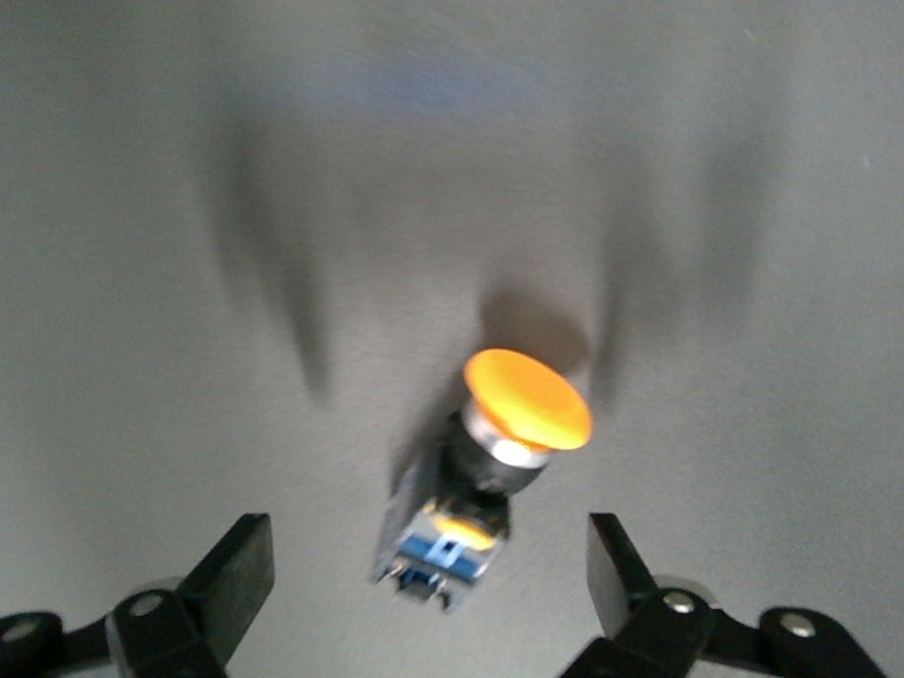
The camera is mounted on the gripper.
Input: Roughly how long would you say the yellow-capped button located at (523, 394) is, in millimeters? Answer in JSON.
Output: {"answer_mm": 38}
